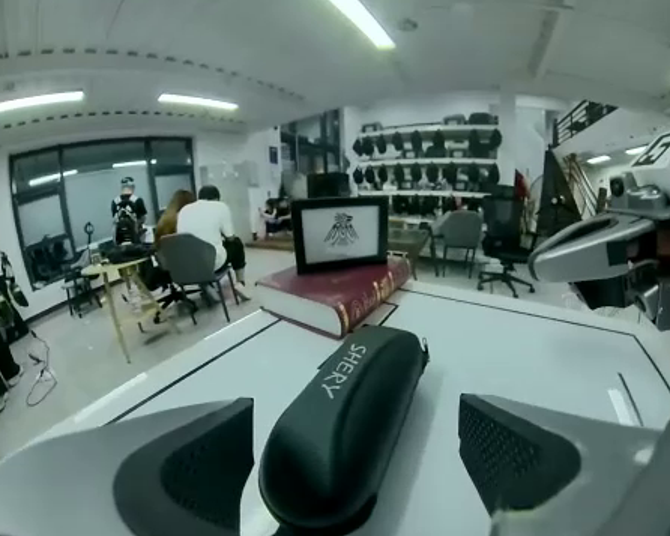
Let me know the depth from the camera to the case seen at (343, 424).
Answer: The depth is 98 mm.
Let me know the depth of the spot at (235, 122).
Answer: The depth is 4656 mm.
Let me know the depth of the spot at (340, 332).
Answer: The depth is 247 mm.
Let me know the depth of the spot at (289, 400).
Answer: The depth is 179 mm.
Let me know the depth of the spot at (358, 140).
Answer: The depth is 3047 mm.
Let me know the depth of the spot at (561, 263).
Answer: The depth is 123 mm.
